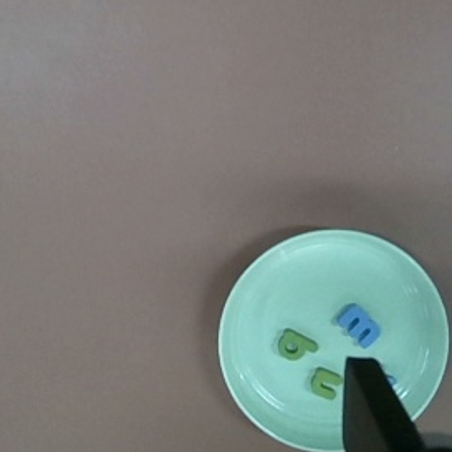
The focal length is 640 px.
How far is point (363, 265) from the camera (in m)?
0.57
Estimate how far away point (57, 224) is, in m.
0.58
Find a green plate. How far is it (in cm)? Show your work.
Position in the image: (265, 308)
Endpoints: (226, 387), (436, 288)
Apparent span = √((436 - 226)² + (387 - 288)²) = 232 px
Actual span ≈ 20.2 cm
Distance from the camera = focal length · actual span / apparent span = 640 · 20.2 / 232 = 55.7 cm
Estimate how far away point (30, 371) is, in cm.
58.8
